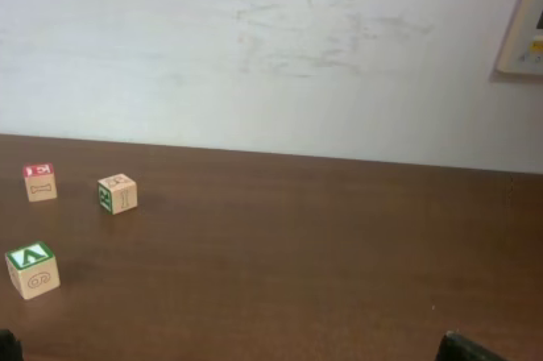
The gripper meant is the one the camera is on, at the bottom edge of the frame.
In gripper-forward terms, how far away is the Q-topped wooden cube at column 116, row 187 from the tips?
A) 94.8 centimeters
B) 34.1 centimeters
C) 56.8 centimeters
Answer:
B
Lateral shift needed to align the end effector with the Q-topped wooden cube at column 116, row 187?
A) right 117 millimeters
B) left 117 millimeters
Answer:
B
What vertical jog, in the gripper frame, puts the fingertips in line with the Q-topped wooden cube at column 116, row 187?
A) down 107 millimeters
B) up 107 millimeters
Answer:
A
